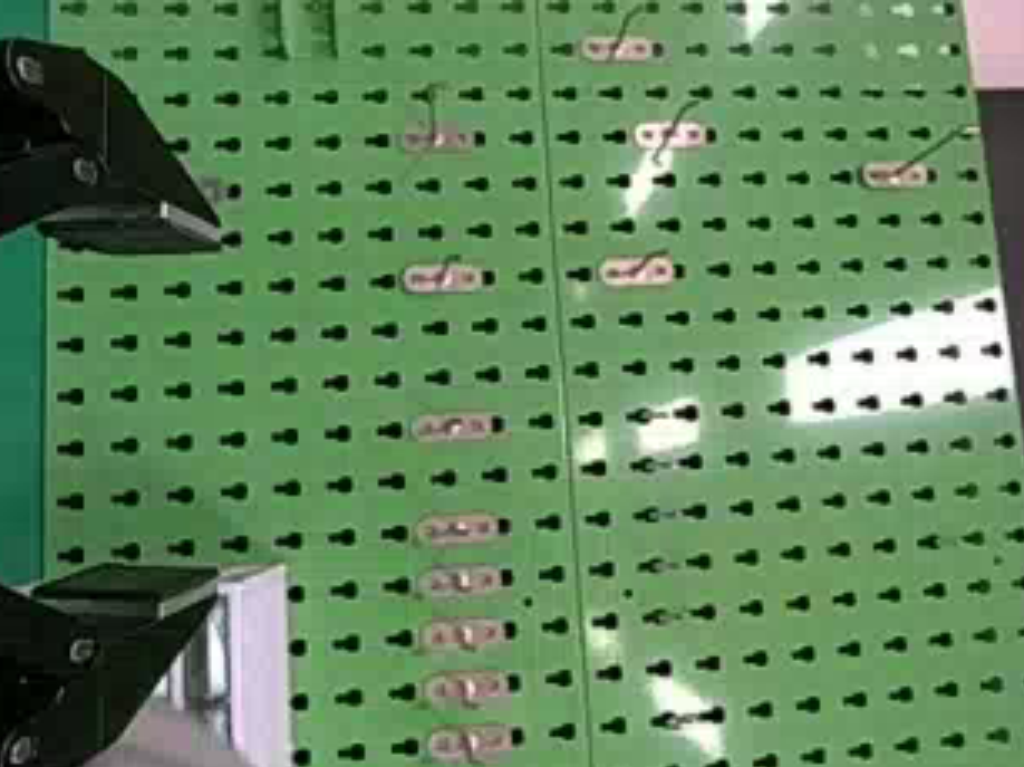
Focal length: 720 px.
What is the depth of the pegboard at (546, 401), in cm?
73.5
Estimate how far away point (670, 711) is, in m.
0.70
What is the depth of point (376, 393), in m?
0.71
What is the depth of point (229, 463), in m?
0.69
